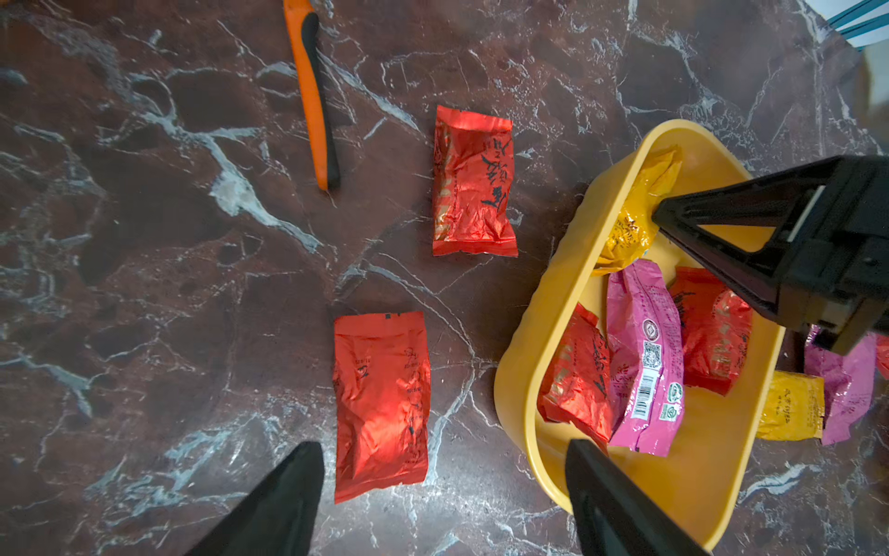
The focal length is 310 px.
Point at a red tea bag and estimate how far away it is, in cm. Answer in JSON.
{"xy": [381, 369], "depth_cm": 18.0}
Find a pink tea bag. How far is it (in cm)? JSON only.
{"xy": [643, 315], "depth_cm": 22.2}
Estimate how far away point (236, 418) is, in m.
0.176
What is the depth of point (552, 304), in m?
0.185
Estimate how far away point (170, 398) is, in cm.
16.8
